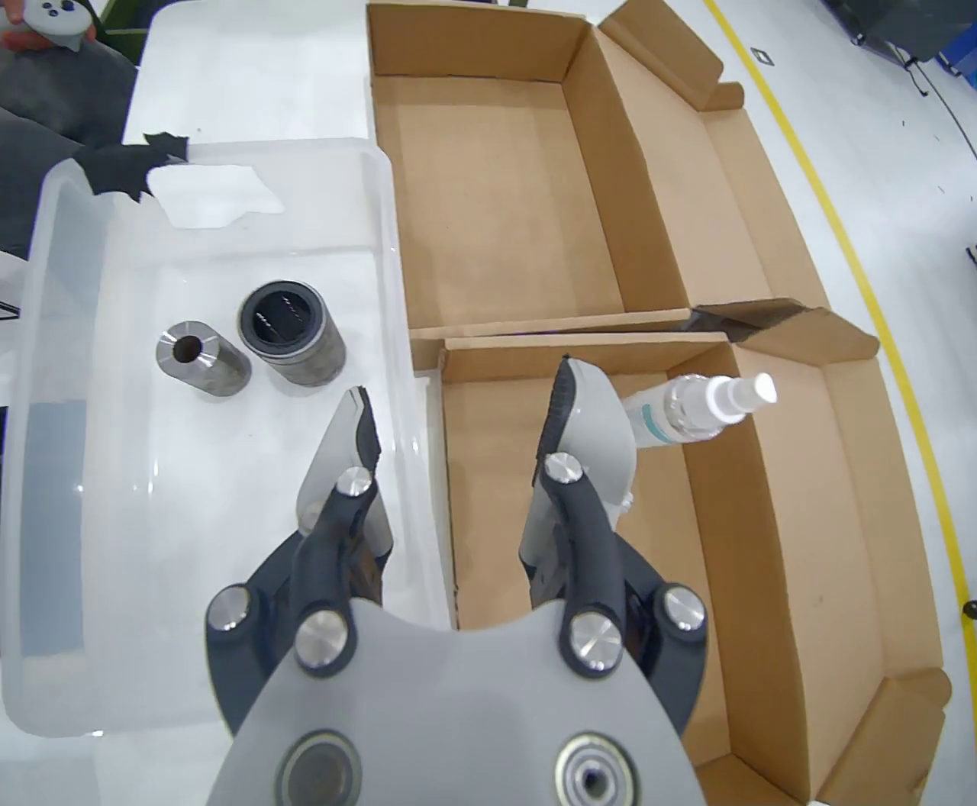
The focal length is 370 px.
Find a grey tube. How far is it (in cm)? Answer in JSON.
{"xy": [201, 358], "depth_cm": 21.9}
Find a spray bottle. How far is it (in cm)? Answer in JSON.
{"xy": [686, 408], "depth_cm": 20.3}
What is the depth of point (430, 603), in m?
0.166
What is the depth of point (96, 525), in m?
0.230
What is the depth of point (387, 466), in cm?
27.2
